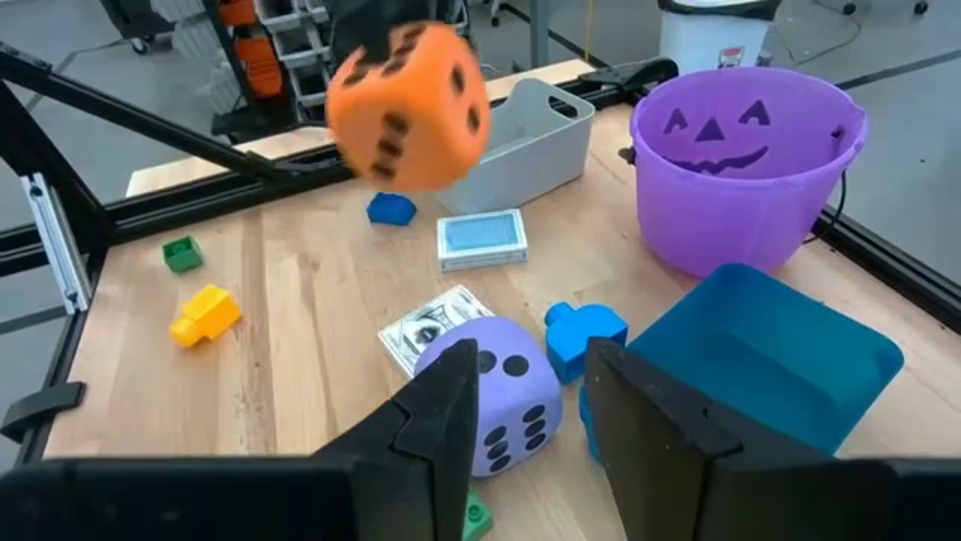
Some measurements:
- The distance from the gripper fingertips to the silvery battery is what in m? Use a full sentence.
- I can't answer that: there isn't a silvery battery in the photo.
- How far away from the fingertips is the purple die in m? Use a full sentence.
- Measured at the fingertips, my distance to the purple die is 0.199 m.
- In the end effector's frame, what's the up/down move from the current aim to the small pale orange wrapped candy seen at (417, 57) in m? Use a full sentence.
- I can't find the small pale orange wrapped candy in this picture.
